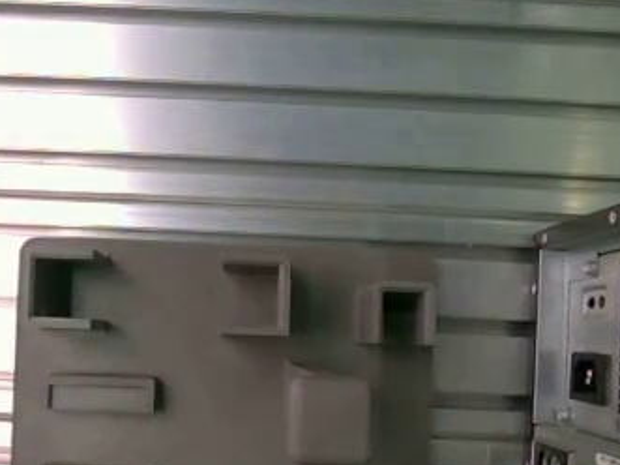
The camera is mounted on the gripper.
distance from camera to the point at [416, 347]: 391 millimetres.
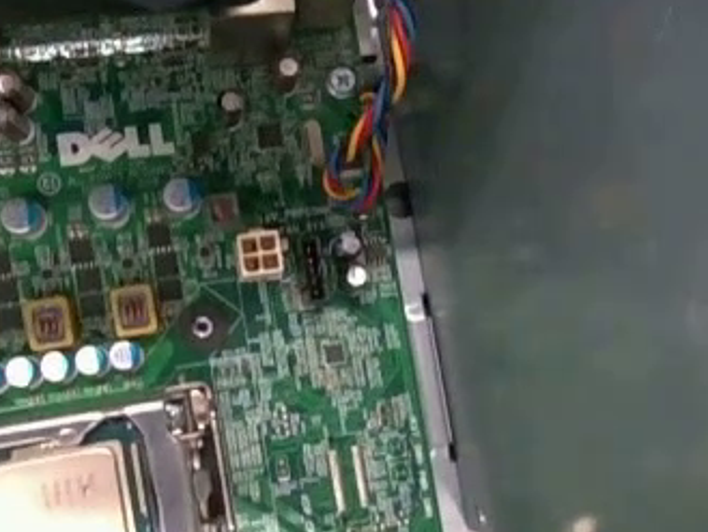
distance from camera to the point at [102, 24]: 211 millimetres.
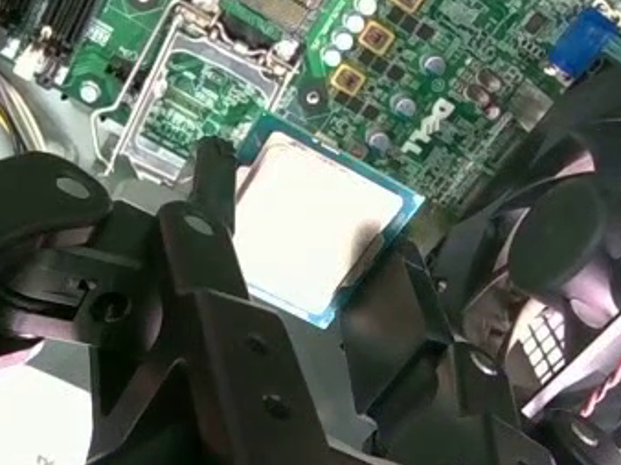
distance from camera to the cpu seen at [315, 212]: 148 millimetres.
